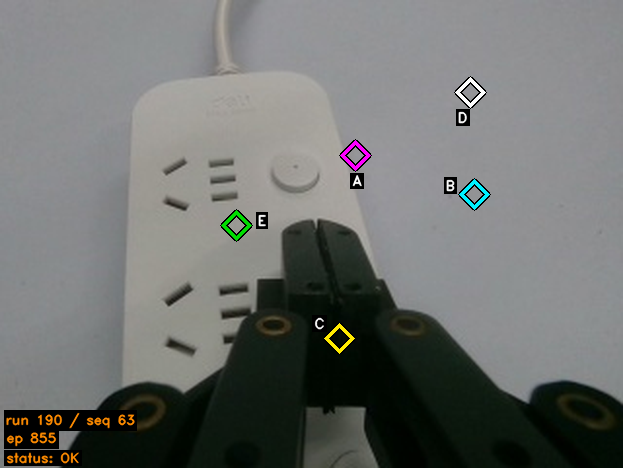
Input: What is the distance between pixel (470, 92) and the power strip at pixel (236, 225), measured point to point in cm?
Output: It's about 13.6 centimetres.
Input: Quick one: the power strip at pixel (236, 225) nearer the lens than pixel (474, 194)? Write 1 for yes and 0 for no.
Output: 1
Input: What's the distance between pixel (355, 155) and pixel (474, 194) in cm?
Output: I'd say 4.8 centimetres.
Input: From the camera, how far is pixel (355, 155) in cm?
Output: Maybe 17.4 centimetres.
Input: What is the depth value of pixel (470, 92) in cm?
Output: 19.7 centimetres, roughly.
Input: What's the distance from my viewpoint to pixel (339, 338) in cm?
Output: 7.8 centimetres.
